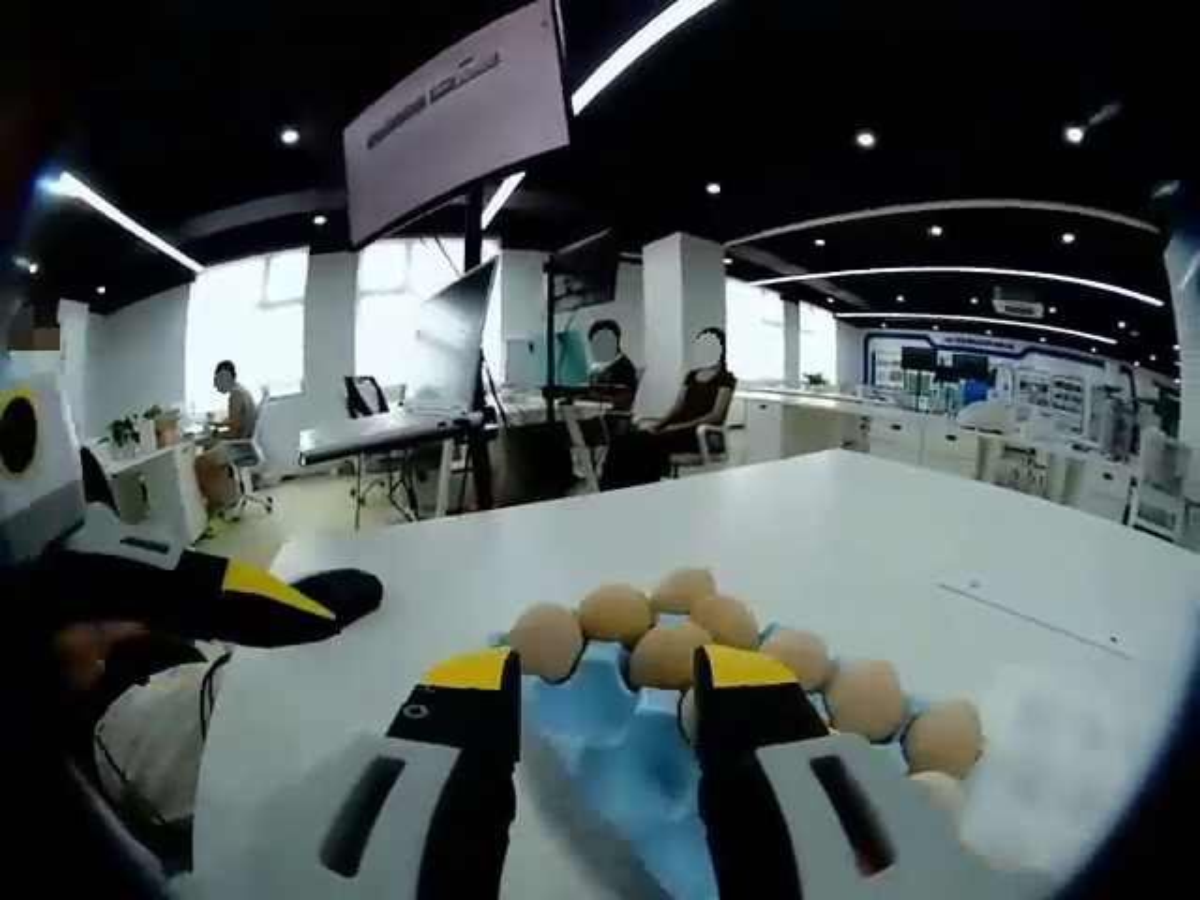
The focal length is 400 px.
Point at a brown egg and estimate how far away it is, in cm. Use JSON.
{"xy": [614, 614], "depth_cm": 20.6}
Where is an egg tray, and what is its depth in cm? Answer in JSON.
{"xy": [610, 767], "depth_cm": 12.8}
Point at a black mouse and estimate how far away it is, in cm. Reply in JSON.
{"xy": [347, 591], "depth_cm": 24.9}
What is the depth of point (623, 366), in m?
2.669
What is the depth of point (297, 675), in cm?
17.5
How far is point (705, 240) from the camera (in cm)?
411.4
